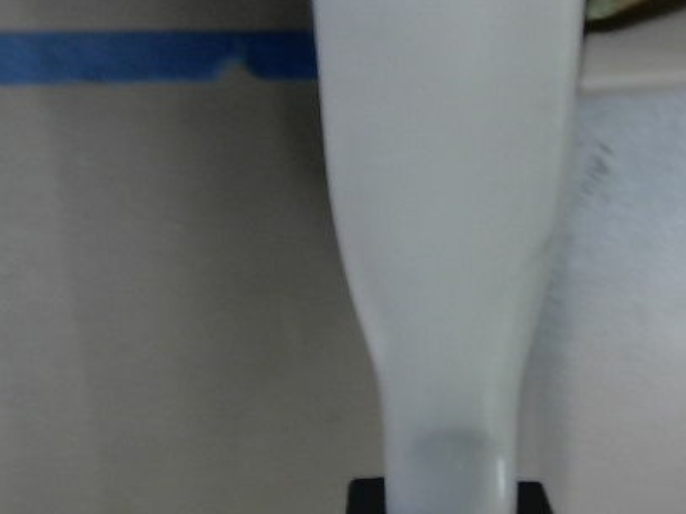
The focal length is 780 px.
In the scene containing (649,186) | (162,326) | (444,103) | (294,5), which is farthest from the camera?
(649,186)

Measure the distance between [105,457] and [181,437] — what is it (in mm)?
18

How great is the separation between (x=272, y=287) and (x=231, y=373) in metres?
0.024

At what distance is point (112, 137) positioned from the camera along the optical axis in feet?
0.531

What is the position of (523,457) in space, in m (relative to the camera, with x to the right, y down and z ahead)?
(0.055, 0.061, 0.236)

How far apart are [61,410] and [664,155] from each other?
16.5cm

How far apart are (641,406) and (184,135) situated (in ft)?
0.545

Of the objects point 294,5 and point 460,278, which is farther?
point 294,5

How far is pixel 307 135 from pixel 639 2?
0.080 meters

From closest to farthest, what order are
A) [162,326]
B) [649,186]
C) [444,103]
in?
[444,103]
[162,326]
[649,186]

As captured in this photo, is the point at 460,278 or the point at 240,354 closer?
the point at 460,278

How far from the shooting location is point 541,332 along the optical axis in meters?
0.218

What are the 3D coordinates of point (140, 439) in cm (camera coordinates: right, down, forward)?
(-4.9, 4.4, 19.3)

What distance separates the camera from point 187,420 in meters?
0.194

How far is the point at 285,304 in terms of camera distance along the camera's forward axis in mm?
190

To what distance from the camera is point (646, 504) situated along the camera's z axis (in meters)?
0.264

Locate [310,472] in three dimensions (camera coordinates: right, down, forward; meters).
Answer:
(-0.009, 0.058, 0.213)

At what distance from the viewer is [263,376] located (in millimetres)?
196

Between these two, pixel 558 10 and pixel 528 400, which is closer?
pixel 558 10

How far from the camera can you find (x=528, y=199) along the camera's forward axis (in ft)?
0.426

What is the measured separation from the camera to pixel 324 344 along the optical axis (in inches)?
7.77

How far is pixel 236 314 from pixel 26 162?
0.186 ft

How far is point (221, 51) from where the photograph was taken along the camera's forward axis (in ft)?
0.529
